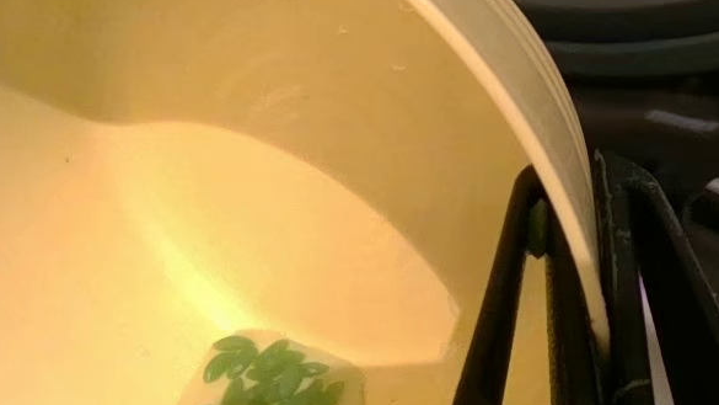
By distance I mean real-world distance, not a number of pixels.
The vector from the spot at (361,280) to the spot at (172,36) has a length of 6.8 cm.
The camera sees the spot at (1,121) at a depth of 18.2 cm.
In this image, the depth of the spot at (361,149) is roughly 17.6 cm.
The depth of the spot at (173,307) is 20.4 cm.
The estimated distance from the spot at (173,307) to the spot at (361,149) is 6.5 cm.
